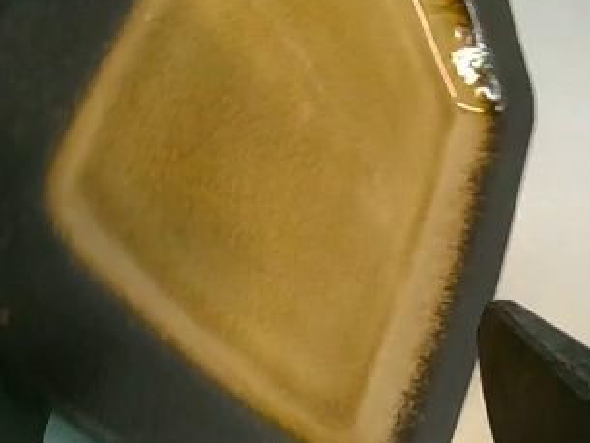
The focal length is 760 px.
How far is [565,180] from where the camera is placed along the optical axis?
35.6 centimetres

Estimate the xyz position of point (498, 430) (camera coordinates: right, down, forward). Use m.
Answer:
(0.036, 0.037, 0.135)

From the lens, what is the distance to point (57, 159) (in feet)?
0.41

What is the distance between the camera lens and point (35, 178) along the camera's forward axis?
0.12m

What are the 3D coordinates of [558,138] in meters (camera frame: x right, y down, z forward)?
(0.121, -0.038, 0.349)

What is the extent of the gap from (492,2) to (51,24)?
0.553 ft

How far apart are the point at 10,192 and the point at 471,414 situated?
265 millimetres

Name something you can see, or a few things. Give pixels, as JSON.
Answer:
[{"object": "dark square plate", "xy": [269, 147]}]

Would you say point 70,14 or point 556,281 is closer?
point 70,14

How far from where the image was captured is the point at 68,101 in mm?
127

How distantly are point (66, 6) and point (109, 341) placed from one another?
0.187 ft

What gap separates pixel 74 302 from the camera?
0.13 m

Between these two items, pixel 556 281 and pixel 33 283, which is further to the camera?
pixel 556 281

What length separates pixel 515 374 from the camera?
12.4cm

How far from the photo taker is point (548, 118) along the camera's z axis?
344 mm

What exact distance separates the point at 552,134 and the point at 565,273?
6.4 cm

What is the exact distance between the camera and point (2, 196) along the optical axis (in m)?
0.12
